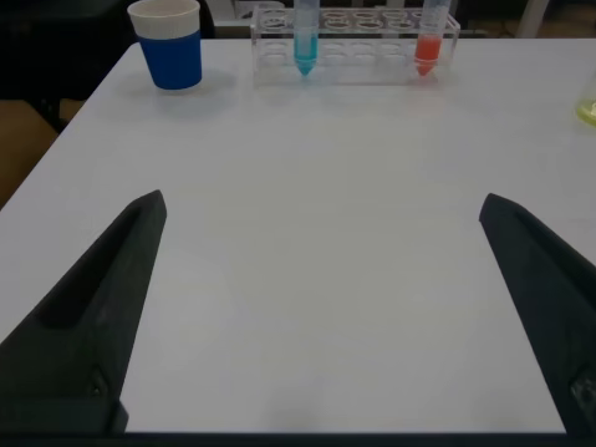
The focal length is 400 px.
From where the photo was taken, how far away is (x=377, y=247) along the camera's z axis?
1.000 ft

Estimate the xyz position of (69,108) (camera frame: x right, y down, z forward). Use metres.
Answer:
(-1.101, -0.551, 1.899)

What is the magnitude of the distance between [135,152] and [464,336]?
0.330 metres

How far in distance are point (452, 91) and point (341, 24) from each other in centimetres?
16.6

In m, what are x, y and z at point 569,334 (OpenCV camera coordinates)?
(0.064, 0.026, 0.095)

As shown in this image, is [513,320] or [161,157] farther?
[161,157]

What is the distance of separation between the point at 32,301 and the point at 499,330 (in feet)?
1.006

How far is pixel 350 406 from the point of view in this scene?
0.722 feet

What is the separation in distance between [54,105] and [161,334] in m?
1.113

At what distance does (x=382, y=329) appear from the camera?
0.255 metres

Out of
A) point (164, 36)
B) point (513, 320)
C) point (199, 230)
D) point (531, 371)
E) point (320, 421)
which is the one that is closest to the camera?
point (320, 421)

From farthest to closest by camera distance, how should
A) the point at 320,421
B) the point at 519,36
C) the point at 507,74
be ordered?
the point at 519,36 > the point at 507,74 > the point at 320,421

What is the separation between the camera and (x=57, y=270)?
0.287 m

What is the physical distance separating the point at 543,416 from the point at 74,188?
38.1 centimetres

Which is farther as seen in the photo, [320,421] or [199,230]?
[199,230]

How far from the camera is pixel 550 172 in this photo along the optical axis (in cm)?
37.4

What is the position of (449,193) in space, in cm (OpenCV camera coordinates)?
(13.2, -2.6, 35.1)

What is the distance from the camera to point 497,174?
1.219 feet

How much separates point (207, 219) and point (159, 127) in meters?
0.159

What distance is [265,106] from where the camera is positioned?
458 mm

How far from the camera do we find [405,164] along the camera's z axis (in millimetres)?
380

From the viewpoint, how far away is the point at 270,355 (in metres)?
0.241

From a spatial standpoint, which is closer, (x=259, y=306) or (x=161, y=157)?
(x=259, y=306)
